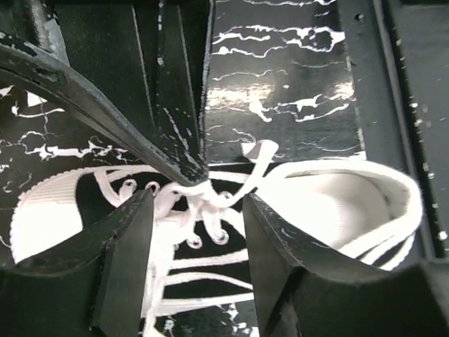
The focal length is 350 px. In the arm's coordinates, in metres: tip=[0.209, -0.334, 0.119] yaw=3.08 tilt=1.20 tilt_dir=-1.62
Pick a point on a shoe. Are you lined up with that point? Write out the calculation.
Shoe: pixel (358, 207)
Where the gripper would land, going straight down: (202, 214)
Gap right in the picture ≈ 0.096 m
Gap up in the picture ≈ 0.013 m
Picture right, in the arm's axes = (cos(yaw), sin(yaw)) = (cos(3.08), sin(3.08)) = (-0.998, 0.062)
Picture up, in the arm's axes = (-sin(yaw), cos(yaw)) = (-0.062, -0.998)
Move = gap right · picture right + gap up · picture up = 0.096 · (-0.998, 0.062) + 0.013 · (-0.062, -0.998) = (-0.097, -0.007) m
Goal = tip + move = (0.209, -0.334) + (-0.097, -0.007) = (0.112, -0.341) m
Distance to move = √((-0.097)² + (-0.007)²) = 0.097 m
Lined up (within 0.02 m)? 0.097 ≥ 0.02, so no
